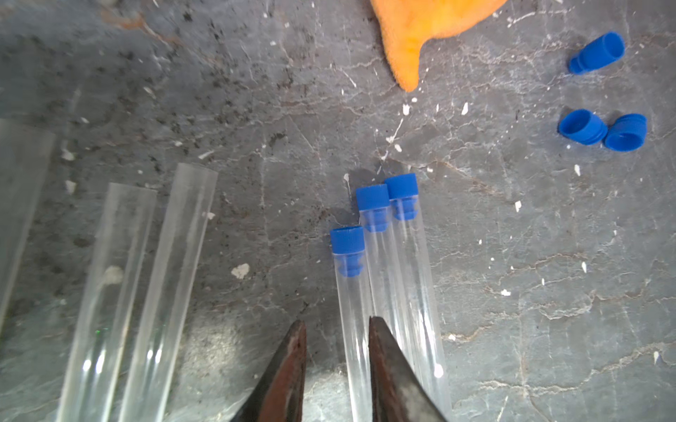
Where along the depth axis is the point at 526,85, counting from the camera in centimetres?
14.5
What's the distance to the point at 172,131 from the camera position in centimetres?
10.7
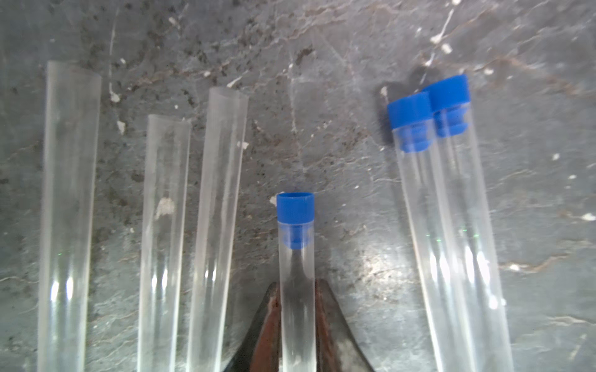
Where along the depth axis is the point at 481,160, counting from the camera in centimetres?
9.5
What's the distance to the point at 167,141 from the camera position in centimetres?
9.3
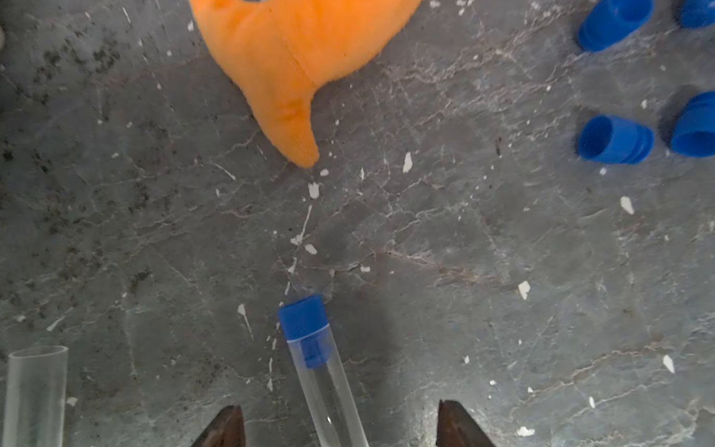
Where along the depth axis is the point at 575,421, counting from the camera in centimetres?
13.0
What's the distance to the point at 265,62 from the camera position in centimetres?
11.1
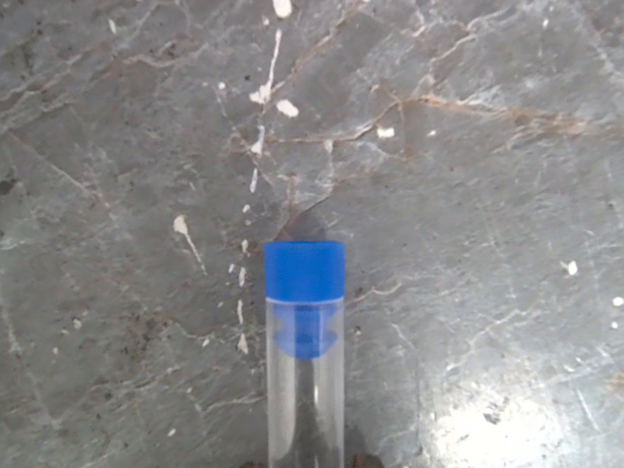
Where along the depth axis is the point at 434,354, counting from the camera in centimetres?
9.7
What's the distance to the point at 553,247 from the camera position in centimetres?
9.7
